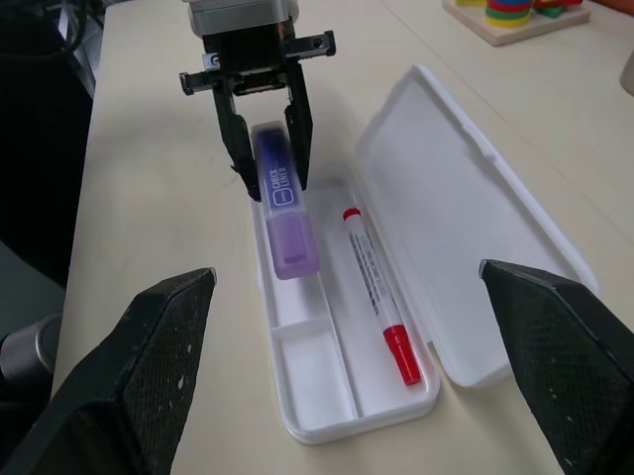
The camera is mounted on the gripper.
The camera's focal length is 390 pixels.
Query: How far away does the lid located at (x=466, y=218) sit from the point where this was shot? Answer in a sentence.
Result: The depth is 0.215 m.
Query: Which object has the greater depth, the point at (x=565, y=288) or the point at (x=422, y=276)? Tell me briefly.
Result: Looks like the point at (x=422, y=276).
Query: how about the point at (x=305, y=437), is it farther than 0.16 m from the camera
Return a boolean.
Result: true
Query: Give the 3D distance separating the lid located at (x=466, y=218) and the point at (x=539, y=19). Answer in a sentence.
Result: It's about 0.387 m.
